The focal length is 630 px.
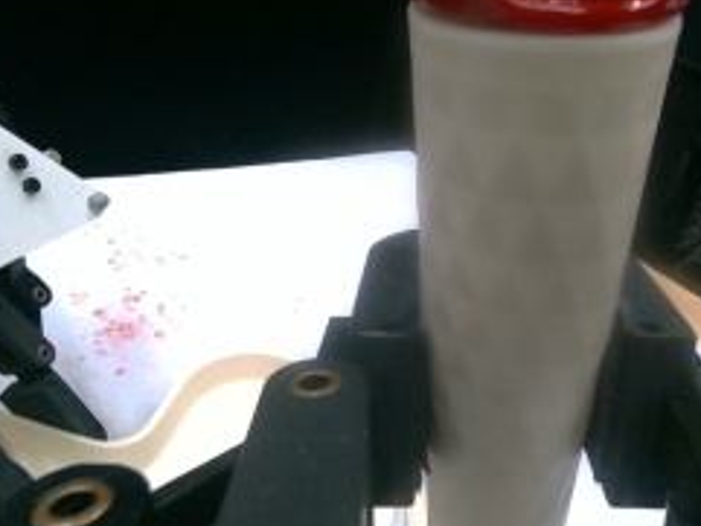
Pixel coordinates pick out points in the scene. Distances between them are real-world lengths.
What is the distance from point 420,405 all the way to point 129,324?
0.295 m

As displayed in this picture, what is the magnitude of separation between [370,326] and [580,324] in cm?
2.6

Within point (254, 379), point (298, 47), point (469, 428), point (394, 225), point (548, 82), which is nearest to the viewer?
point (548, 82)

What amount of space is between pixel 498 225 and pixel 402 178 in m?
0.510

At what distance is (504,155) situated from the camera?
0.202ft

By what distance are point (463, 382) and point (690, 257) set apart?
1912mm

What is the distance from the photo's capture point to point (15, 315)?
245 mm

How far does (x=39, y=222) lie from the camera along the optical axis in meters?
0.193

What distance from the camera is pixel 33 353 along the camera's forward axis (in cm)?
24.8

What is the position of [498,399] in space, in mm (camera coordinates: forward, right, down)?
(77, 19, 17)

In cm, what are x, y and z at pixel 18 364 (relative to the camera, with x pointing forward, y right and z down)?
(24.7, -11.9, 3.7)

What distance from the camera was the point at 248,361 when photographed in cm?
31.7

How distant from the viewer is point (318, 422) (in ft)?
0.221

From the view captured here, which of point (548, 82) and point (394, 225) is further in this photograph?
point (394, 225)

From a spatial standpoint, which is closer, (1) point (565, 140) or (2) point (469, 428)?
(1) point (565, 140)

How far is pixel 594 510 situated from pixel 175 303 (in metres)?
0.245

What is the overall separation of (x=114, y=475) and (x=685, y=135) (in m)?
1.567

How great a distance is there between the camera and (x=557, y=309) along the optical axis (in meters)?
0.069

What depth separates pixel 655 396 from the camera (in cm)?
7.5

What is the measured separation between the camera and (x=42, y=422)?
9.94 inches

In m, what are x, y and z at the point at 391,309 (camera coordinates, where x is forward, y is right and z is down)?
(0.084, 0.006, 0.006)

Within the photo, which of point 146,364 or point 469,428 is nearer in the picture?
point 469,428

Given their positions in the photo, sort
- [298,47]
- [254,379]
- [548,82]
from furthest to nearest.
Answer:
[298,47] > [254,379] > [548,82]
